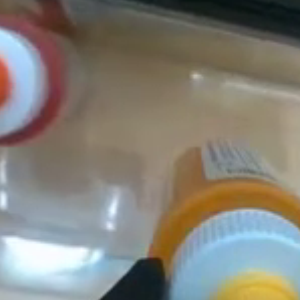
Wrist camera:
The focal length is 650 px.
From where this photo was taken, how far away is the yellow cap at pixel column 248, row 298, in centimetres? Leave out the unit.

9.0

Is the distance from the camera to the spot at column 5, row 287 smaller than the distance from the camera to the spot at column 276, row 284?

no

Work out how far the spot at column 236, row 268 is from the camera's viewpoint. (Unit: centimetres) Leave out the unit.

9.5

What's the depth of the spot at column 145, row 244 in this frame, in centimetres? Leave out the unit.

26.4

